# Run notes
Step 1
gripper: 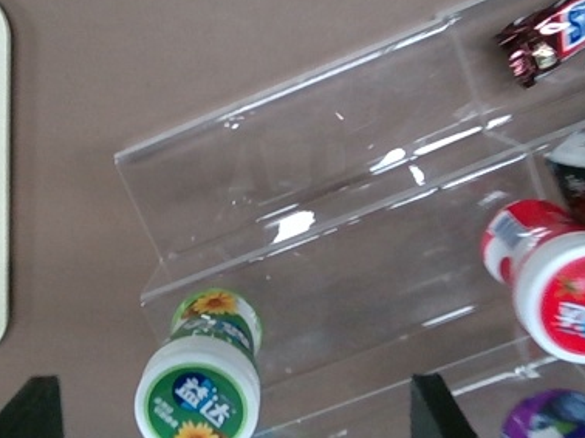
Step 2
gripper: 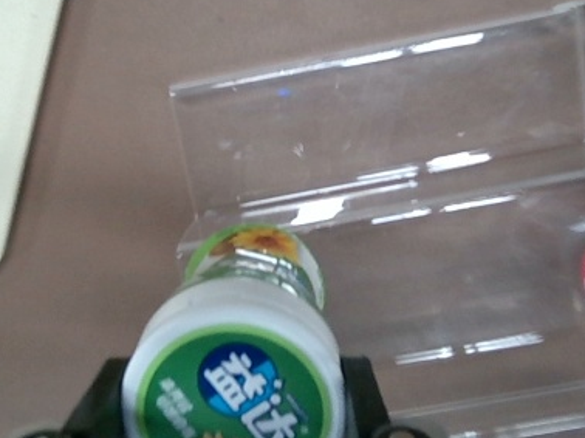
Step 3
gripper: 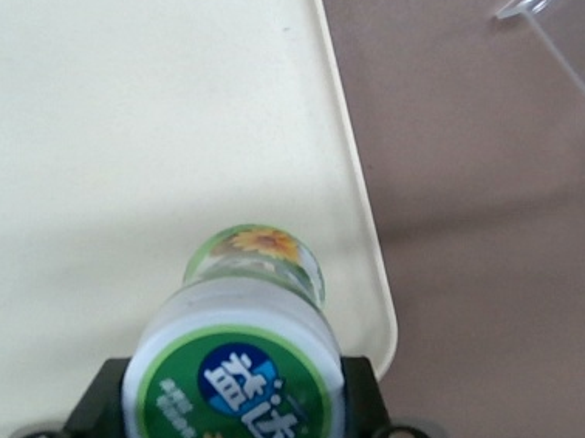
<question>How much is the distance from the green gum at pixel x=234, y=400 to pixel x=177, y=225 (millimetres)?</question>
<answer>165 millimetres</answer>
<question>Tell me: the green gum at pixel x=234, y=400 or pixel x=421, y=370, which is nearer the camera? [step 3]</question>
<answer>the green gum at pixel x=234, y=400</answer>
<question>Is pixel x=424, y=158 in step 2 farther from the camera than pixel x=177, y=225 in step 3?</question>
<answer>yes</answer>
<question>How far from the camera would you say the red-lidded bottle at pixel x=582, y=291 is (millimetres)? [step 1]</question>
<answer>252 millimetres</answer>
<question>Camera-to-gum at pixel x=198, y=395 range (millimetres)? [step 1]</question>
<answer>265 millimetres</answer>
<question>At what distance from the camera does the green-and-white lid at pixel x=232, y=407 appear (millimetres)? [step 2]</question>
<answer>138 millimetres</answer>
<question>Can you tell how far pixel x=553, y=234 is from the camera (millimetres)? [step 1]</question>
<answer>272 millimetres</answer>
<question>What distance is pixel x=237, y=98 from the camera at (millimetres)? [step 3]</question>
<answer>279 millimetres</answer>
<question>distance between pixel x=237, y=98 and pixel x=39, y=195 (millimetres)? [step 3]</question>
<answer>109 millimetres</answer>
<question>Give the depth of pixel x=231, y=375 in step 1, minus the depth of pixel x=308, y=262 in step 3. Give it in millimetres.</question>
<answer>57 millimetres</answer>
